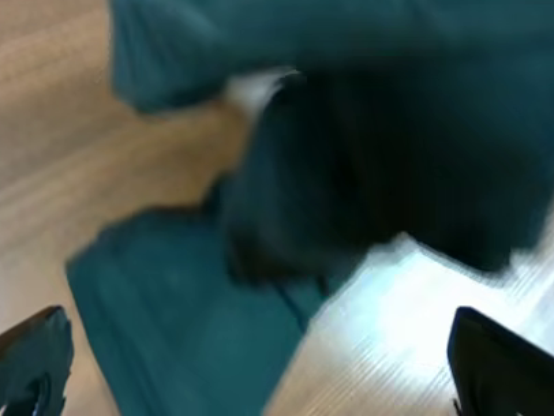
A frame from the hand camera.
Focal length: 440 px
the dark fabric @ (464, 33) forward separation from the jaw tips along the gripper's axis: 61 mm
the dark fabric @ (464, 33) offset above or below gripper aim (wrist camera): 52 mm up
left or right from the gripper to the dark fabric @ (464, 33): right
